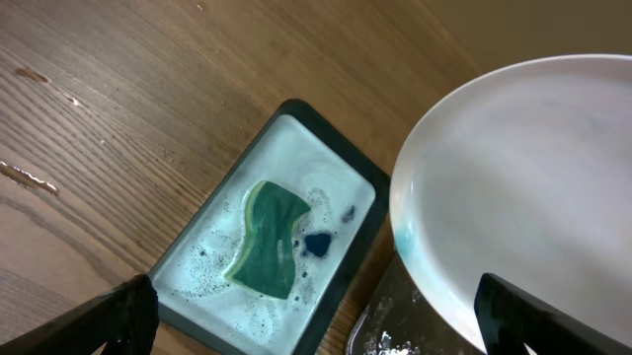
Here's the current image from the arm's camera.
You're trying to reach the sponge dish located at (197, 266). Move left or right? left
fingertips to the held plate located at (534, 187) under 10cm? no
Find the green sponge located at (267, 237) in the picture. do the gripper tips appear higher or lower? lower
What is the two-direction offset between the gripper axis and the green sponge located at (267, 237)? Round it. left by 6cm and down by 15cm
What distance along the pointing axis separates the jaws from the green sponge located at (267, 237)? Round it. ~22cm
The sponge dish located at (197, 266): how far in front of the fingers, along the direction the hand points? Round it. ~19cm
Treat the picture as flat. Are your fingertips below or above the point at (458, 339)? above
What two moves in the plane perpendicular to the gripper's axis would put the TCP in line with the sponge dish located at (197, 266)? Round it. left by 12cm and down by 16cm
